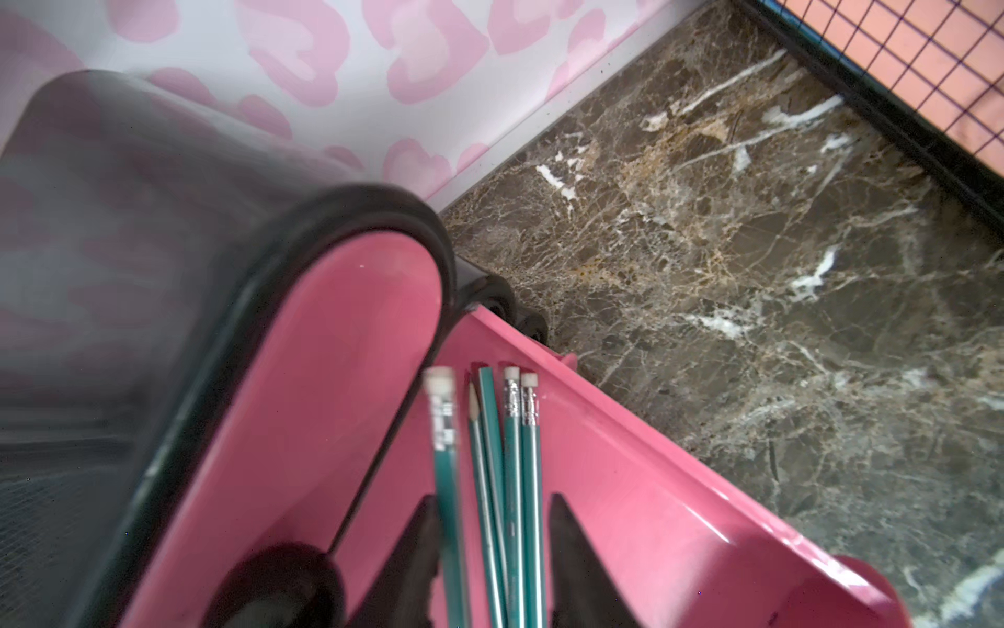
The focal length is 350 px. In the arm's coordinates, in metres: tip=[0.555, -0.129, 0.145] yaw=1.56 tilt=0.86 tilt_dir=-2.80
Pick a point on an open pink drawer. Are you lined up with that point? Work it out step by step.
Open pink drawer: at (651, 488)
Going straight down, the gripper lands at: (533, 492)
Offset right in the picture ≈ 0.042 m
Offset up in the picture ≈ 0.002 m
Picture right, in the arm's axes = (cos(yaw), sin(yaw)) = (cos(1.56), sin(1.56)) = (0.011, 1.000)
Picture up, in the arm's axes = (-sin(yaw), cos(yaw)) = (-1.000, 0.011)
Move = offset right × picture right + offset up × picture up = 0.042 × (0.011, 1.000) + 0.002 × (-1.000, 0.011) = (-0.002, 0.042) m
Goal = tip + move = (0.555, -0.129) + (-0.002, 0.042) = (0.553, -0.087) m
Distance to move = √((-0.002)² + 0.042²) = 0.042 m
Lined up (within 0.02 m)? 0.042 ≥ 0.02, so no
